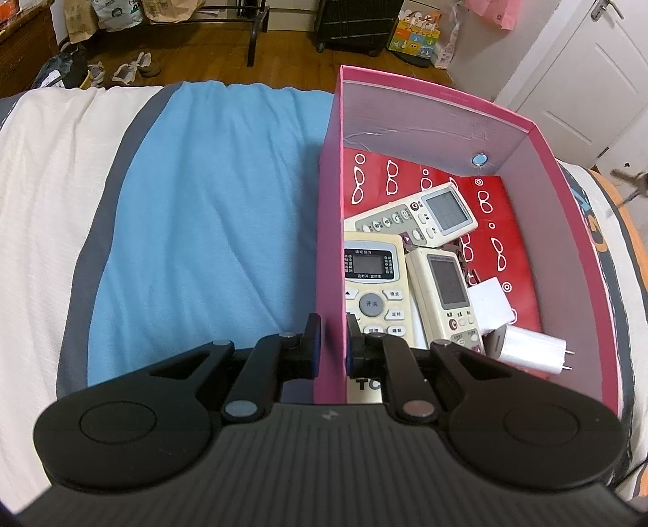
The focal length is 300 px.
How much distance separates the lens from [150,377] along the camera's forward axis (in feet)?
0.21

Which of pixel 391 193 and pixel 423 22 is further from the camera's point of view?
pixel 423 22

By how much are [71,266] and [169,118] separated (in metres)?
0.19

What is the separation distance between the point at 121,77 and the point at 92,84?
143mm

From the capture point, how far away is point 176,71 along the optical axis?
36.79 inches

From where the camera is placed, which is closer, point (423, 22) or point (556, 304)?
point (556, 304)

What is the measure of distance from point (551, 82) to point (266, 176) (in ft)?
4.65

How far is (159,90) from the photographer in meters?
0.30

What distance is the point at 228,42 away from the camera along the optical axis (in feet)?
3.58

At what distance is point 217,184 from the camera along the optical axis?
0.25 meters

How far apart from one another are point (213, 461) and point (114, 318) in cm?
19.0

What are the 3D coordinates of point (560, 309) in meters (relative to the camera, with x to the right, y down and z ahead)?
(0.200, 0.050, 0.199)

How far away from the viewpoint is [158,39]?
40.53 inches

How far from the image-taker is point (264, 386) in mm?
68

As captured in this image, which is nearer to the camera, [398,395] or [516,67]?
[398,395]

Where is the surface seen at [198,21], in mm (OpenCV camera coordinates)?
(-541, -963, 907)

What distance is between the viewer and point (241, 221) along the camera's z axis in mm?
238

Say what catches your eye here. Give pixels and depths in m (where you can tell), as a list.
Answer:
- pink box (328, 251)
- white plug adapter (531, 351): 0.171 m
